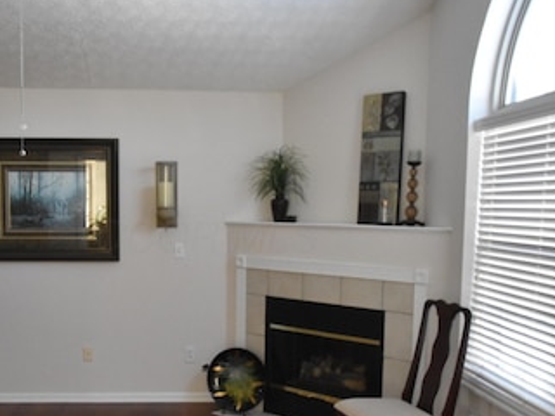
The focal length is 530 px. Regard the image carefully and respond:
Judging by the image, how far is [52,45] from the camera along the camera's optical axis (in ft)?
11.0

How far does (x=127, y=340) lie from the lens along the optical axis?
3.90m

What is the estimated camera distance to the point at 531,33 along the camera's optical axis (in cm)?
284

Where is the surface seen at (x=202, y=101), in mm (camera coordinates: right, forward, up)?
(-578, 3985, 789)

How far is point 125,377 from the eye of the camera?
3893mm

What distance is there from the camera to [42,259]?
12.4 feet

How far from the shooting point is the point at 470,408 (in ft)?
9.65

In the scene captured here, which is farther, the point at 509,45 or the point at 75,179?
the point at 75,179

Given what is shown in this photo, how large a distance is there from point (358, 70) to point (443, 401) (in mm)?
2161

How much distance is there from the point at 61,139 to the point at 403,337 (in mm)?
2707

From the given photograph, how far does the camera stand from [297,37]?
3.52m

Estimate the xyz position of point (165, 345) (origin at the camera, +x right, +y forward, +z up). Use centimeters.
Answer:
(-86, 394, -106)

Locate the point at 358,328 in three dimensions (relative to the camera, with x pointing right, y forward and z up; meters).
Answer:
(0.50, 3.47, -0.78)

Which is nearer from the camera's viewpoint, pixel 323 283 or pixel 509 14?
pixel 509 14

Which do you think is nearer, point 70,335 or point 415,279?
point 415,279

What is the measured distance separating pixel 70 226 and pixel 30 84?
1.07 metres

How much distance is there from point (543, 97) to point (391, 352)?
1.65 metres

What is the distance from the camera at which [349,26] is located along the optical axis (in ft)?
11.5

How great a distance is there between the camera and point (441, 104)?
332 cm

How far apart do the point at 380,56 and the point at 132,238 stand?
7.03 ft

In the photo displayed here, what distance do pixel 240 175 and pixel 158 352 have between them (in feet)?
4.86
